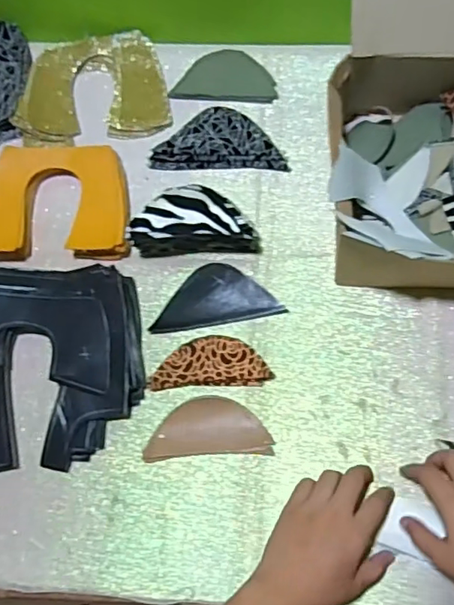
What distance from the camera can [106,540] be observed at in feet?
1.661

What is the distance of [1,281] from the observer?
0.578m

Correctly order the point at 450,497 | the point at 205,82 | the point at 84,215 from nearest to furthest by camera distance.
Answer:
the point at 450,497 < the point at 84,215 < the point at 205,82

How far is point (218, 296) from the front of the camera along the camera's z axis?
22.17 inches

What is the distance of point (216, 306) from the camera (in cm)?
56.3

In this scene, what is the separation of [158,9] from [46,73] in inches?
5.77

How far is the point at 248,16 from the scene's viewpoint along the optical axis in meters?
0.639

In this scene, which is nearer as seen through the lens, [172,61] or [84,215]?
[84,215]

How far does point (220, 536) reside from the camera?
49.4 centimetres

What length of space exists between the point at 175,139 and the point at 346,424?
1.170ft

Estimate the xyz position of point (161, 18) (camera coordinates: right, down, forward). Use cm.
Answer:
(-6.9, -31.7, 64.8)

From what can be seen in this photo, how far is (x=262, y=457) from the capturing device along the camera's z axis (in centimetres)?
50.8

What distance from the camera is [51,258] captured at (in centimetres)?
60.5

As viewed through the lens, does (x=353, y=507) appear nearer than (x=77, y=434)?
Yes

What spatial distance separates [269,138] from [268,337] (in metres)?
0.220

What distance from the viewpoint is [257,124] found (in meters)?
0.632

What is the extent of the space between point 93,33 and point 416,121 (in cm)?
38.5

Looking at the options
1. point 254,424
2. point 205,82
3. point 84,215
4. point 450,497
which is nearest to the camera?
point 450,497

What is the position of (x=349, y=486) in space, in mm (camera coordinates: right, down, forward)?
(102, 154, 444)

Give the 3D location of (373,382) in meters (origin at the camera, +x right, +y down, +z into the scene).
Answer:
(0.142, 0.078, 0.516)

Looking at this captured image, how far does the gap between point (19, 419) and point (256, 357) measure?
23.1cm

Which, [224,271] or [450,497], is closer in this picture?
[450,497]

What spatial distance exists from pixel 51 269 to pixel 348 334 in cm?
31.2
